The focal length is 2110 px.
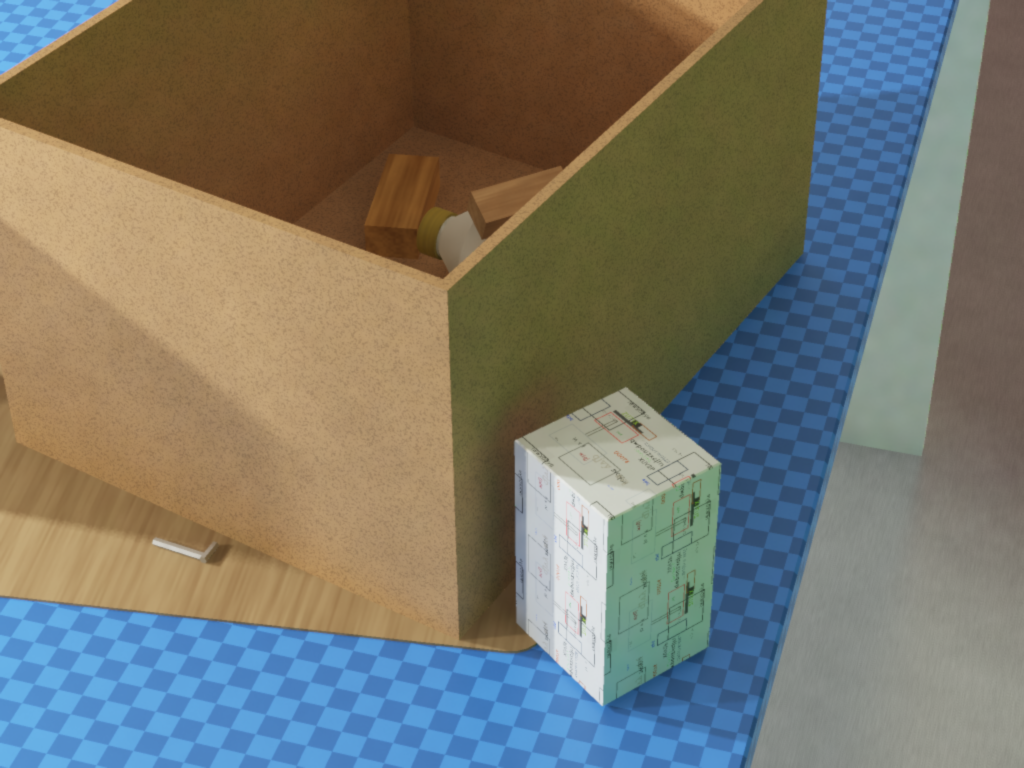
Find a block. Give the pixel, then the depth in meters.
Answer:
(401, 205), 1.335 meters

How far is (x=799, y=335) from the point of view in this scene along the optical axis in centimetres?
127.1

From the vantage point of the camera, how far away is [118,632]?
1080 mm

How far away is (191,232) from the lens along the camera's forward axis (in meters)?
1.009

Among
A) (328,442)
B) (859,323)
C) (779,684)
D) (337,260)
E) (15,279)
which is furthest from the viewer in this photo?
(779,684)

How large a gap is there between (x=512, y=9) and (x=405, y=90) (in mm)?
115

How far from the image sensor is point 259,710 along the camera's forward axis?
103.8 centimetres

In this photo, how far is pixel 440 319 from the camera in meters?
0.947

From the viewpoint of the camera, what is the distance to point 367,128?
1.400m

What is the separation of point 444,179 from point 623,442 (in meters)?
0.442

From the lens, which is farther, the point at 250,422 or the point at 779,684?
the point at 779,684

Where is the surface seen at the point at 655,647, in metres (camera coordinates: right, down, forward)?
(0.071, 0.130, 1.036)

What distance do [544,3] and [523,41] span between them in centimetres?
3.5

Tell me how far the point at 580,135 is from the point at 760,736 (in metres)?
0.802

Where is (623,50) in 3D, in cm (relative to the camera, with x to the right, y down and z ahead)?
(7.0, -20.8, 131.7)

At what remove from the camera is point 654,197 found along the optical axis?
3.609 ft

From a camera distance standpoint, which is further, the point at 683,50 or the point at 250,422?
the point at 683,50

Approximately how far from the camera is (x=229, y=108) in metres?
1.257

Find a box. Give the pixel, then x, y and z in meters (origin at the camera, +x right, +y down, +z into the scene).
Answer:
(615,543), at (0.048, 0.073, 0.970)
